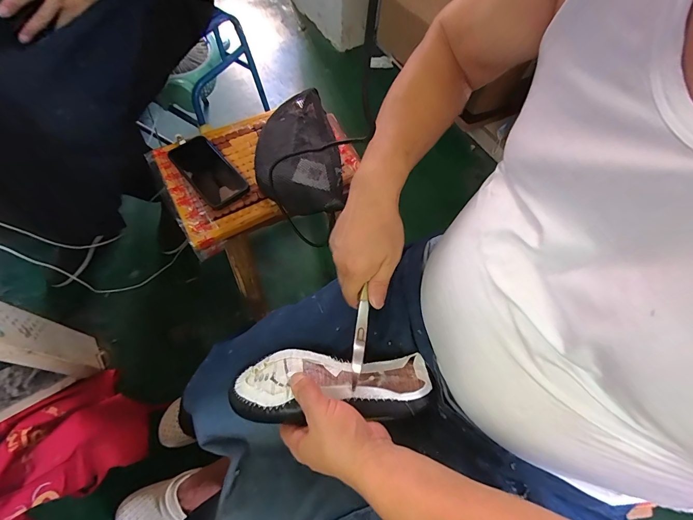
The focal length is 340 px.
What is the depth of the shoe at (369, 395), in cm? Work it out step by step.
Edges: (229, 390), (432, 390)
Real span across the view ≈ 22.7 cm
Span in the image = 432 - 229 = 203 px
Distance from the camera = focal length * real span / span in the image = 340 * 22.7 / 203 = 38.0 cm
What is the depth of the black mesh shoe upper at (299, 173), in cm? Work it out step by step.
Edges: (306, 89), (306, 216)
Real span across the view ≈ 24.1 cm
Span in the image = 216 - 89 = 127 px
Distance from the camera = focal length * real span / span in the image = 340 * 24.1 / 127 = 64.5 cm
